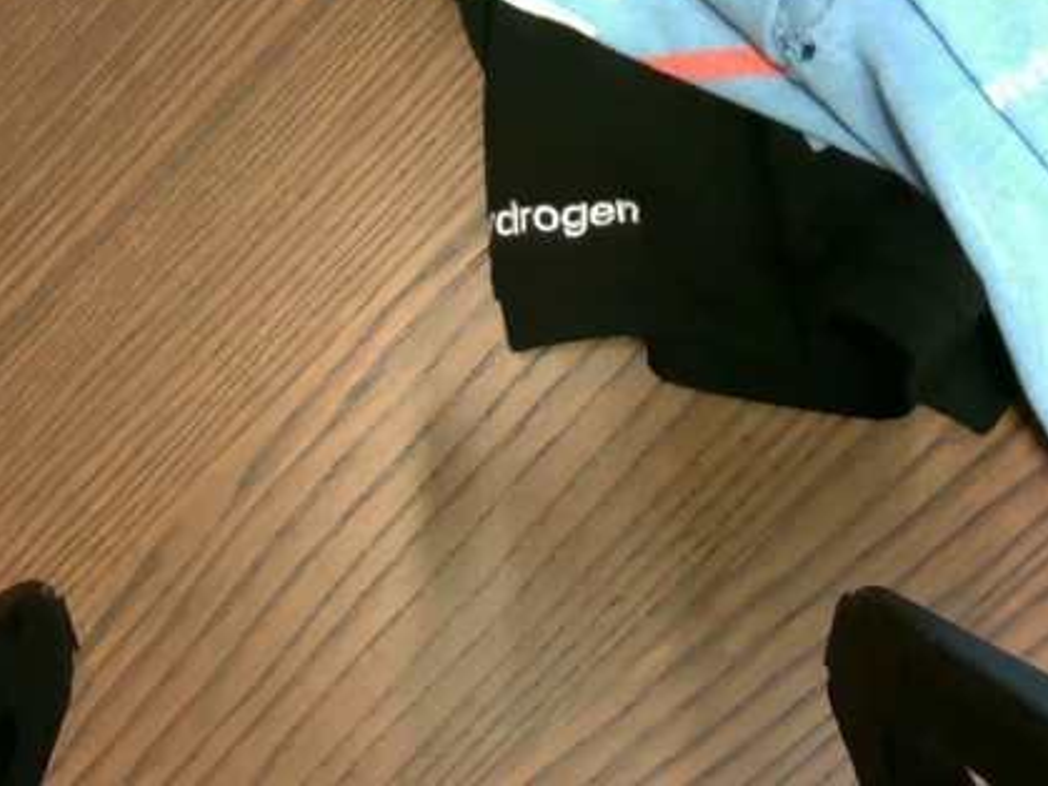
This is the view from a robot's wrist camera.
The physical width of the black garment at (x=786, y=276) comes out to 0.070 m.
